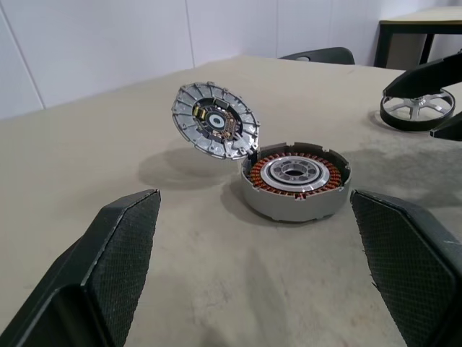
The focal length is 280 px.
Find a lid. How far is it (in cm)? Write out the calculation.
Pixel: (212, 117)
Opposite edges: (175, 100), (257, 141)
Span in pixels = sqrt((257 - 175)^2 + (141 - 100)^2) = 92 px
Actual span: about 8.6 cm
Distance from the camera = focal length * actual span / span in pixels = 280 * 8.6 / 92 = 26.2 cm
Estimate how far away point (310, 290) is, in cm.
17.2
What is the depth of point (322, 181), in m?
0.226
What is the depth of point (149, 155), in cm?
34.6
